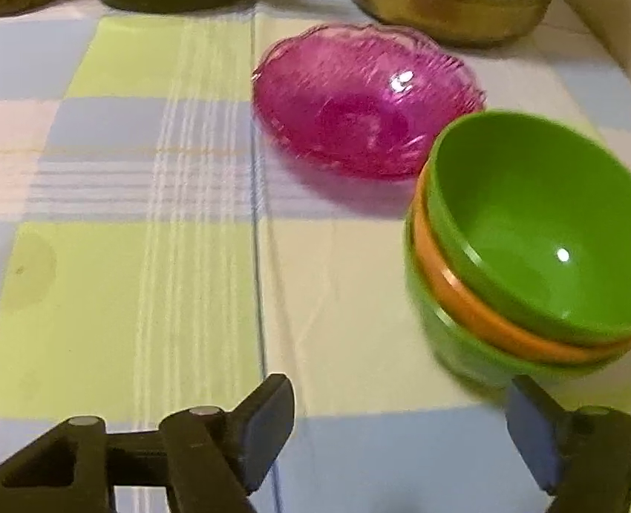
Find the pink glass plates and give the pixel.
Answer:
(368, 108)

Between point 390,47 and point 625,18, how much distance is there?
0.389 metres

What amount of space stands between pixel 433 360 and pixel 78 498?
286mm

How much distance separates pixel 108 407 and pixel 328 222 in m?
0.198

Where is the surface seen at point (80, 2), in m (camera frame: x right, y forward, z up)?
(-0.289, 0.566, 0.294)

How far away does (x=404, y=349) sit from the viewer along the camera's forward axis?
337 millimetres

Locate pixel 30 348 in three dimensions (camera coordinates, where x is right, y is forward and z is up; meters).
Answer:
(-0.179, 0.310, -0.056)

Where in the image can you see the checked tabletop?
(82, 256)

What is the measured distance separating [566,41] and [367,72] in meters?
0.343

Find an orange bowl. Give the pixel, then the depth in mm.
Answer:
[476, 304], 243 mm

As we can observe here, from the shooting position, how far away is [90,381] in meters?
0.304

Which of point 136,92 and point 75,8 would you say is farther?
point 75,8

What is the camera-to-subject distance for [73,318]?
328 millimetres

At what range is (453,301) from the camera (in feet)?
0.828

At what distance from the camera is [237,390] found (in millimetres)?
313

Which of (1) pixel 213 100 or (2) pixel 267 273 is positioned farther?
(1) pixel 213 100

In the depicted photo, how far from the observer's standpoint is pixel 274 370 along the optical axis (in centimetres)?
32.2

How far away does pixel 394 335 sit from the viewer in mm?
342

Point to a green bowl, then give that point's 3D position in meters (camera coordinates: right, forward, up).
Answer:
[554, 220], at (0.156, 0.339, 0.024)

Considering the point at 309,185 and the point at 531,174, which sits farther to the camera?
the point at 309,185

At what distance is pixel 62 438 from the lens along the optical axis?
88 millimetres
